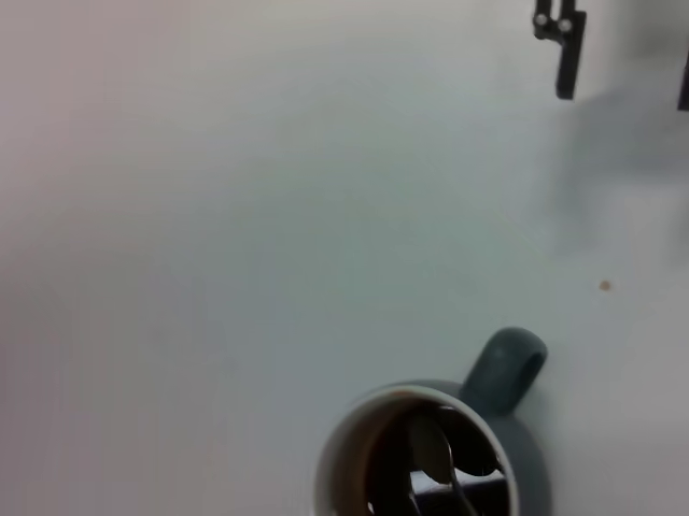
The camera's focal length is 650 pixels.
From where this photo was taken, how far away is point 281,402?
36.0 centimetres
When you look at this picture and think about how far things are from the camera, which would you say is nearer, point 82,498 or point 438,420?
point 438,420
how far away is point 61,149 from the camera in this shot
46.4 centimetres
Point 348,347 and point 204,196: which of them is farther from the lens?
point 204,196
How far is point 565,375 away from point 61,149?
36.2 centimetres
From the camera, how far is point 565,375?
31.4 centimetres
